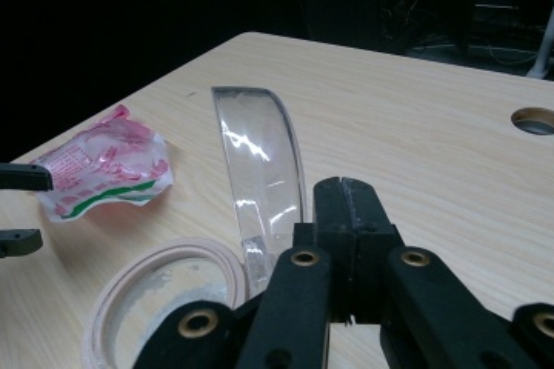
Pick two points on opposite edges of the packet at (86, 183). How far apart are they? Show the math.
True size ≈ 14.1 cm
Edges: (45, 210), (159, 136)
Apparent size = √((159 − 45)² + (210 − 136)²) = 136 px
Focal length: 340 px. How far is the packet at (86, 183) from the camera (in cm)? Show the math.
Distance from the camera = focal length × true size ÷ apparent size = 340 × 14.1 ÷ 136 = 35.2 cm
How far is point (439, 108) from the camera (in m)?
0.385
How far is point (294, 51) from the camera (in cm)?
56.4
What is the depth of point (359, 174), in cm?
33.1
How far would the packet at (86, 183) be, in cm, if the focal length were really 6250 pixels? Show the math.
Distance from the camera = focal length × true size ÷ apparent size = 6250 × 14.1 ÷ 136 = 648.0 cm
